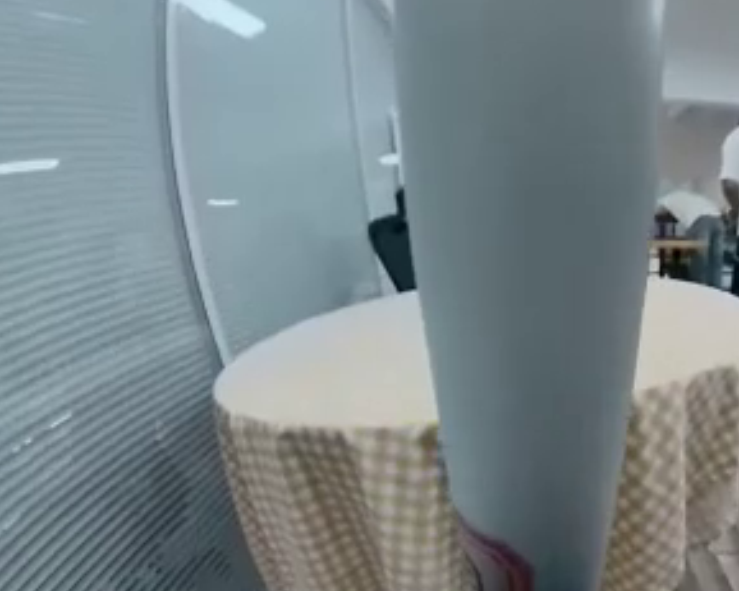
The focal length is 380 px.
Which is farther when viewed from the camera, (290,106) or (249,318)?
(290,106)

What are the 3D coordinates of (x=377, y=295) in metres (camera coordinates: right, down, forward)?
(0.036, -0.001, 2.004)

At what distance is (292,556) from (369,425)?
23.7 centimetres

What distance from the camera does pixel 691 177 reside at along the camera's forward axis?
3403 mm

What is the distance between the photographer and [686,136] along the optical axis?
3395 millimetres

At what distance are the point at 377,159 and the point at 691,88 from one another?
3.471 meters

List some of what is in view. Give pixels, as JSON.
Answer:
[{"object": "smooth grey broom handle", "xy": [520, 285]}]

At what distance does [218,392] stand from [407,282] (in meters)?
1.262

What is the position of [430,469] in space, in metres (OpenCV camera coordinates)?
(0.045, 0.145, 0.307)

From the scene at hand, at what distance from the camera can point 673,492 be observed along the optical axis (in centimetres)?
25.4

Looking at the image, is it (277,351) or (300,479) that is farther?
(277,351)

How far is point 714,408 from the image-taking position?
27.9 cm

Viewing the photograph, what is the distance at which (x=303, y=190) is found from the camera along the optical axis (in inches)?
60.23

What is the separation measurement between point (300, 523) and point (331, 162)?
61.72 inches

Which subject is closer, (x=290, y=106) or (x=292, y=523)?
(x=292, y=523)

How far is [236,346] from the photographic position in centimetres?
112.0

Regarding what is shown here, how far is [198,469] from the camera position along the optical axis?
3.034 ft

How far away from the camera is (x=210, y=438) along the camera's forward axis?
989 mm
